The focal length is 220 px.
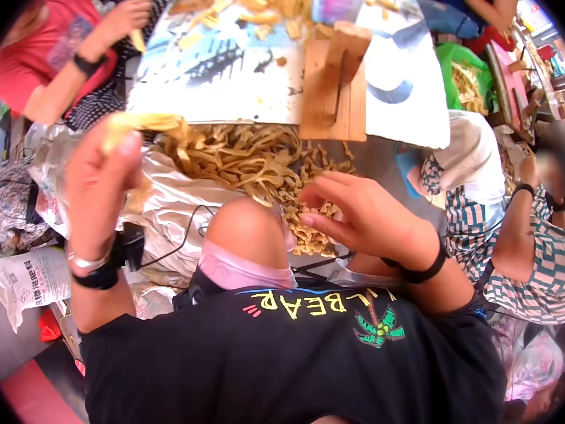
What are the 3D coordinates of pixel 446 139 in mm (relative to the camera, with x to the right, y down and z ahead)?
(282, -128, 277)

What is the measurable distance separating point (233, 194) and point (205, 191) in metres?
0.088

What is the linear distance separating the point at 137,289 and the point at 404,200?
1.053 meters

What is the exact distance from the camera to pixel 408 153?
2.338 ft

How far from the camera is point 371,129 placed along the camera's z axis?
0.286m

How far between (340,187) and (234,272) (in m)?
0.210

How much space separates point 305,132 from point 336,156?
531 millimetres

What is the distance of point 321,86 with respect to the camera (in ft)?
0.820

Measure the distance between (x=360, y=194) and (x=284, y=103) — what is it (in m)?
0.182

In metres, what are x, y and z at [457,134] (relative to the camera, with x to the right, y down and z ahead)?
(0.395, -0.179, 0.347)

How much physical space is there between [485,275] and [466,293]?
35.6cm

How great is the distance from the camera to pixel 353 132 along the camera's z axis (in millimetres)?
257

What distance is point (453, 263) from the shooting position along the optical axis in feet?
0.731

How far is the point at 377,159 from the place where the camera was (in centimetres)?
75.7

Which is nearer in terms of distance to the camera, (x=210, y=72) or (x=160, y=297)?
(x=210, y=72)

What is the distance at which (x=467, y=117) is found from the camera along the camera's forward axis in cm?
32.2

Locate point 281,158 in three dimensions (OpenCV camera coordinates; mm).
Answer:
(-4, -180, 714)

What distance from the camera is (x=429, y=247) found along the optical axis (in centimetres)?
19.5

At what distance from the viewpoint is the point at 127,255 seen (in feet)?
0.682
